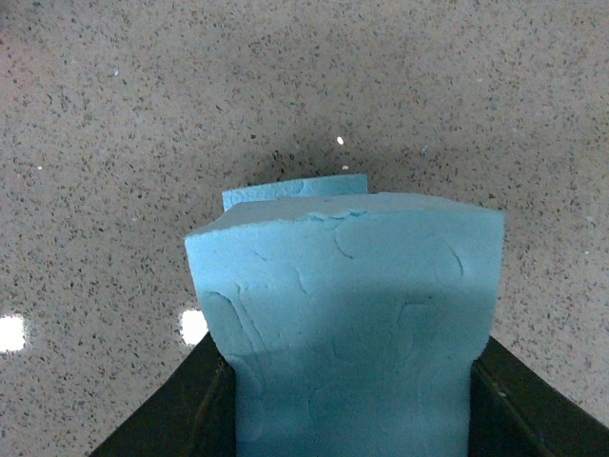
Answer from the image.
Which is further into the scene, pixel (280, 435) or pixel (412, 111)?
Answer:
pixel (412, 111)
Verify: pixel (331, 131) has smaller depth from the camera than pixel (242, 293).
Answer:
no
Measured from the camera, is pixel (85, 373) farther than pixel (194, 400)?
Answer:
yes
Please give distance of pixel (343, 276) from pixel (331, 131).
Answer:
about 15.8 centimetres
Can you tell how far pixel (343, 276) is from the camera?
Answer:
about 6.7 centimetres
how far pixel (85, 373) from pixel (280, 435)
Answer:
about 17.7 centimetres
